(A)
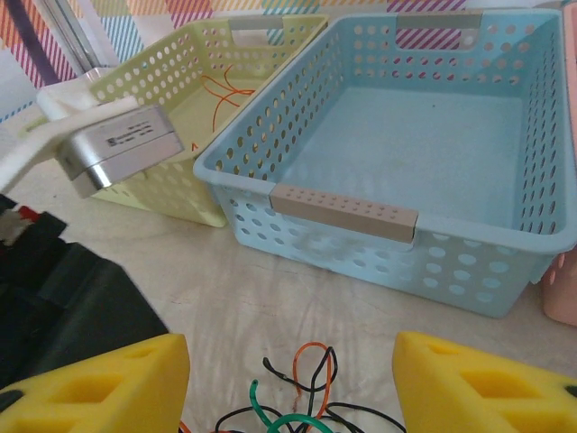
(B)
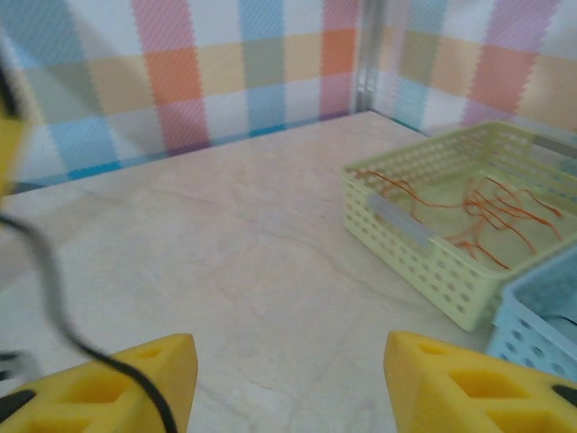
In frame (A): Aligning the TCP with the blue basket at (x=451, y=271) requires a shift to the right.
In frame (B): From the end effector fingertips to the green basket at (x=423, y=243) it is 25 cm.
